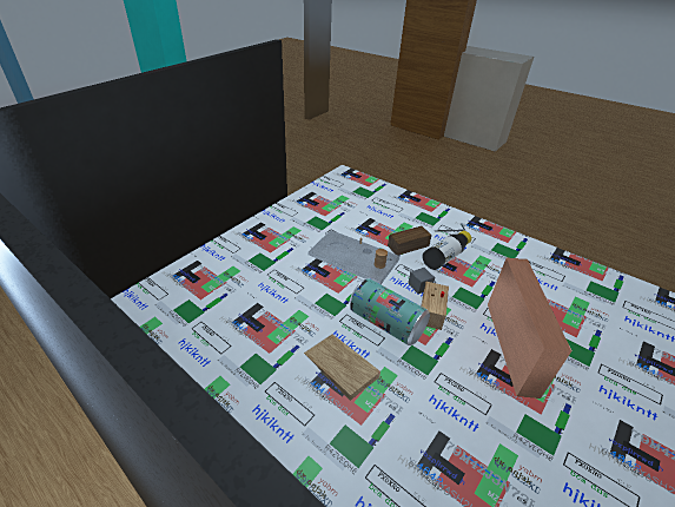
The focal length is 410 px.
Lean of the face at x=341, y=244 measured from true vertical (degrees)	84°
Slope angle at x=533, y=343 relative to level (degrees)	90°
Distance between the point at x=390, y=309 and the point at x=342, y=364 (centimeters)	11.8 centimeters
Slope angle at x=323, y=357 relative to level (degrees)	8°
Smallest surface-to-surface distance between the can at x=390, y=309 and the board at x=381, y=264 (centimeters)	4.5 centimeters
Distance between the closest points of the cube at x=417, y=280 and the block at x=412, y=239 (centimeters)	7.8 centimeters
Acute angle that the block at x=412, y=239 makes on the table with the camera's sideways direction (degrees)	26°
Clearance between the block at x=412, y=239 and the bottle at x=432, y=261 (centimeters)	2.1 centimeters
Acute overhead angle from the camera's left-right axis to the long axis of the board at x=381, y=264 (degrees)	30°
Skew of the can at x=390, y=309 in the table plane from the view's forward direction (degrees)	54°
